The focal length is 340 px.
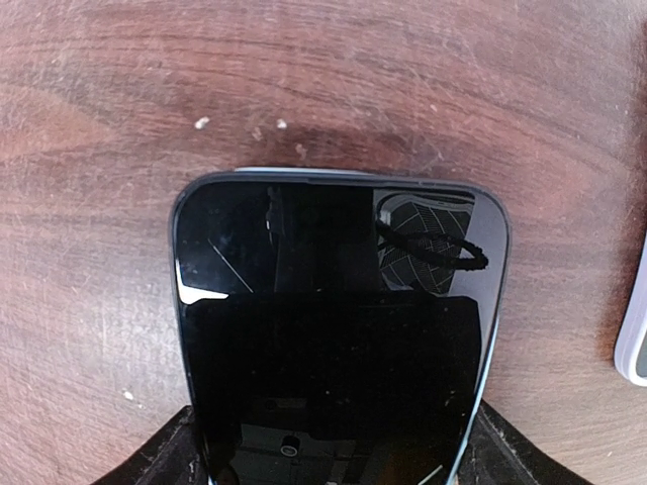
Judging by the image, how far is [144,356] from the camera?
9.2 centimetres

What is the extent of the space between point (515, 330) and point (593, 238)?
4.0 cm

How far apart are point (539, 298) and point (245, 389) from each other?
8.6 cm

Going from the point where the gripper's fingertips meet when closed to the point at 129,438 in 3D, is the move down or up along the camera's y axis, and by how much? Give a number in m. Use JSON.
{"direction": "down", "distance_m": 0.018}

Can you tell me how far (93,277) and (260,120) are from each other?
0.227 ft

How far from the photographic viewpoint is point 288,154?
0.08 meters

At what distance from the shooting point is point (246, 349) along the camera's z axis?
0.223ft

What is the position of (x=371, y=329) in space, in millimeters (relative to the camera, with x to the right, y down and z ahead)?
(9, 18, 68)

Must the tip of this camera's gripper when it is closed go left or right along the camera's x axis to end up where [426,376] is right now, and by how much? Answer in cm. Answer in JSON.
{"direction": "right", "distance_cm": 2.0}

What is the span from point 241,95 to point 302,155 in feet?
0.08

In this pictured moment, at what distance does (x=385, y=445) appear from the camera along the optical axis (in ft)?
0.24

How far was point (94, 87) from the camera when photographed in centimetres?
8.0

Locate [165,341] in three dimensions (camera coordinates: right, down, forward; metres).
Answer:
(-0.048, 0.030, 0.091)

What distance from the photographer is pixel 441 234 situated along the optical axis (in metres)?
0.07

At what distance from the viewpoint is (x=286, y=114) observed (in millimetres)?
82

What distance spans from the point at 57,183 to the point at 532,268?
0.15 metres

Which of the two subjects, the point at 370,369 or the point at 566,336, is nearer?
the point at 370,369

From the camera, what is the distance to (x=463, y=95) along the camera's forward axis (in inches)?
3.21

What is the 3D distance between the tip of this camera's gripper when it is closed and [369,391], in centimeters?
3.1

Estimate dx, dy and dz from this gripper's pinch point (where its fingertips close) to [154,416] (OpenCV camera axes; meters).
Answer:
(-0.060, 0.005, 0.003)

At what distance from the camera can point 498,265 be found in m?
0.07

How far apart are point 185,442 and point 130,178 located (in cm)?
7.1

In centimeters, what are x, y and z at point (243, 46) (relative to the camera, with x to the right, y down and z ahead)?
(-2.3, -5.1, 8.0)

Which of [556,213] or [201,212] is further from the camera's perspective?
[556,213]
